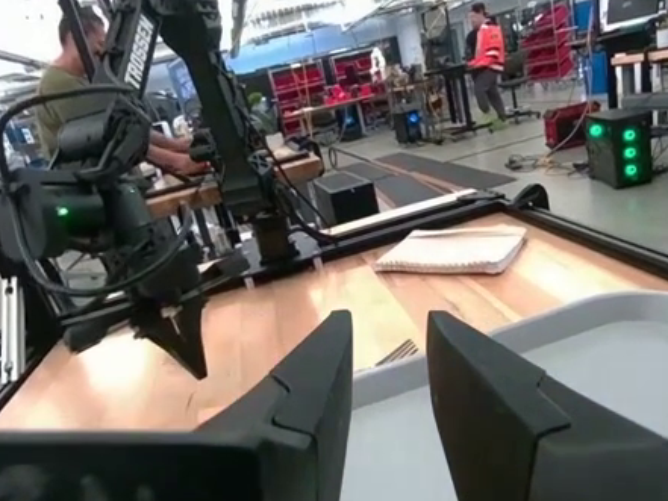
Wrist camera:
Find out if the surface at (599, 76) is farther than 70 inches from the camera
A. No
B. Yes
B.
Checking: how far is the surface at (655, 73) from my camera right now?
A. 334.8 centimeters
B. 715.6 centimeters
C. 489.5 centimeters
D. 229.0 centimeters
A.
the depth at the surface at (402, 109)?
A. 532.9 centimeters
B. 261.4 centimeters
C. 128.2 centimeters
A.
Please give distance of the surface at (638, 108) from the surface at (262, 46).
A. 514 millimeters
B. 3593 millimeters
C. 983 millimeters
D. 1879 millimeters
B.
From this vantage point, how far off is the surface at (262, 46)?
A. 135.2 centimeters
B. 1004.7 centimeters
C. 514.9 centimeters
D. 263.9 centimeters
C.
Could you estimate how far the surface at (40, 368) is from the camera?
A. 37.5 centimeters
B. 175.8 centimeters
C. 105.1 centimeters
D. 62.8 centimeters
D.
